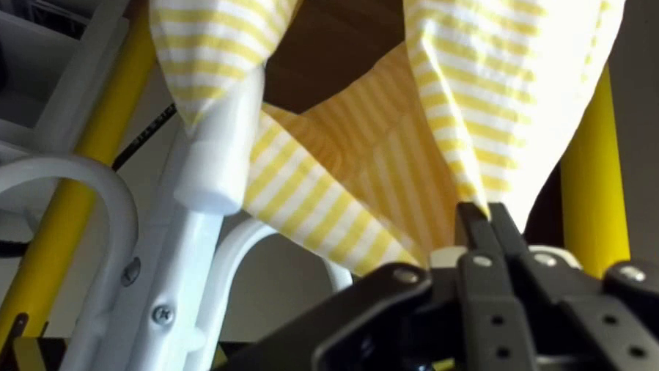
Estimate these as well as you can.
estimated depth of the yellow-and-white striped cloth at [501, 50] ... 17.2 centimeters
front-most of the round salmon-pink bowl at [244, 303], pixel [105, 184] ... not in the image
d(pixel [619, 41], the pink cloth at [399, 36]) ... no pink cloth in view
